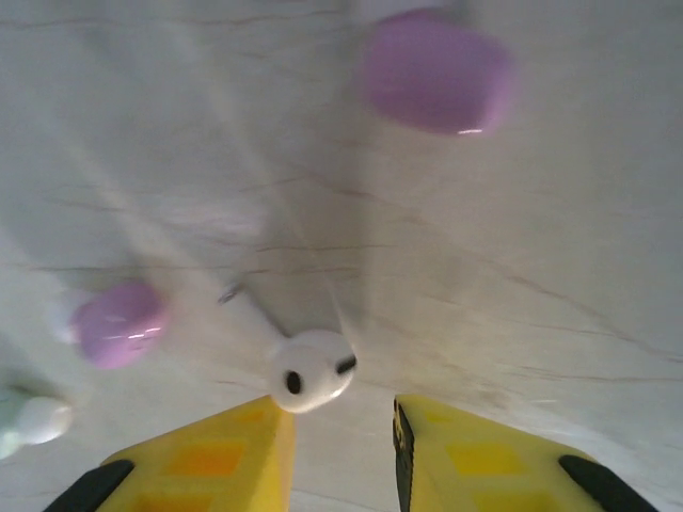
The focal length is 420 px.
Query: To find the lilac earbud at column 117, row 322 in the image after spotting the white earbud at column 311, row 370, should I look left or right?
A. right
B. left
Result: B. left
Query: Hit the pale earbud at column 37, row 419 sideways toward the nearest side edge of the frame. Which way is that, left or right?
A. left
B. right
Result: A. left
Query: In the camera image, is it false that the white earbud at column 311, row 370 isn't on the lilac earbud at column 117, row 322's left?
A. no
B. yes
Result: A. no
